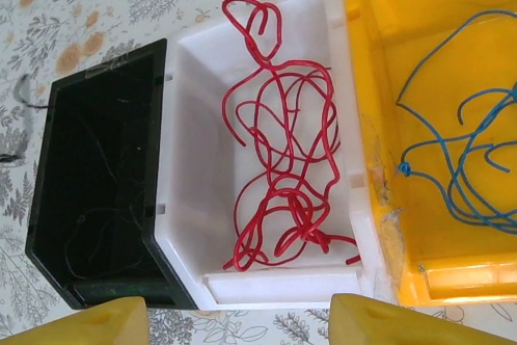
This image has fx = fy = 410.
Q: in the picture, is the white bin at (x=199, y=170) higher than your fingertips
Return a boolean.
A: true
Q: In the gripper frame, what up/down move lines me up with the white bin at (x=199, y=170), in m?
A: 0.049 m down
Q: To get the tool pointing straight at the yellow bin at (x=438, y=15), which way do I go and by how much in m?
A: 0.128 m right and 0.048 m up
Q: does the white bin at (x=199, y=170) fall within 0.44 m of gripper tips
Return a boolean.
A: true
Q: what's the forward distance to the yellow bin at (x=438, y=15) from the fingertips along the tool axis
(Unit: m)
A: ~0.194 m
